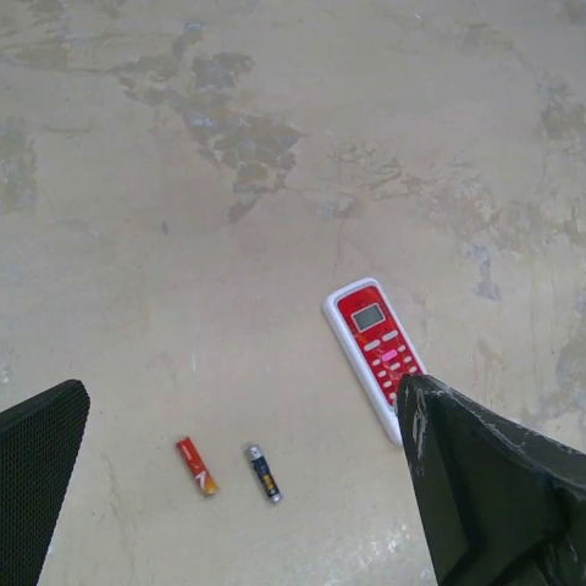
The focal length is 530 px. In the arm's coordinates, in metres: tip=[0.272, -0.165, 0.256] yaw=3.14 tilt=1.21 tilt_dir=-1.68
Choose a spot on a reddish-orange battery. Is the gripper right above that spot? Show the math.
Reddish-orange battery: at (187, 448)
Spot straight below the gripper: (166, 446)
Offset right in the picture ≈ 0.014 m
Offset up in the picture ≈ -0.002 m
Picture right, in the arm's axes = (cos(yaw), sin(yaw)) = (cos(3.14), sin(3.14)) = (-1.000, 0.002)
Picture up, in the arm's axes = (-sin(yaw), cos(yaw)) = (-0.002, -1.000)
Move = offset right × picture right + offset up × picture up = 0.014 × (-1.000, 0.002) + (-0.002) × (-0.002, -1.000) = (-0.014, 0.002) m
Target = tip + move = (0.272, -0.165) + (-0.014, 0.002) = (0.258, -0.163) m
Distance to move = √((-0.014)² + 0.002²) = 0.014 m
Lined up (within 0.02 m)? 0.014 < 0.02, so yes
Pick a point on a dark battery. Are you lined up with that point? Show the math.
Dark battery: at (259, 464)
Spot straight below the gripper: (166, 446)
Offset right in the picture ≈ 0.066 m
Offset up in the picture ≈ -0.012 m
Picture right, in the arm's axes = (cos(yaw), sin(yaw)) = (cos(3.14), sin(3.14)) = (-1.000, 0.002)
Picture up, in the arm's axes = (-sin(yaw), cos(yaw)) = (-0.002, -1.000)
Move = offset right × picture right + offset up × picture up = 0.066 × (-1.000, 0.002) + (-0.012) × (-0.002, -1.000) = (-0.066, 0.012) m
Target = tip + move = (0.272, -0.165) + (-0.066, 0.012) = (0.206, -0.153) m
Distance to move = √((-0.066)² + 0.012²) = 0.067 m
Lined up (within 0.02 m)? 0.067 ≥ 0.02, so no
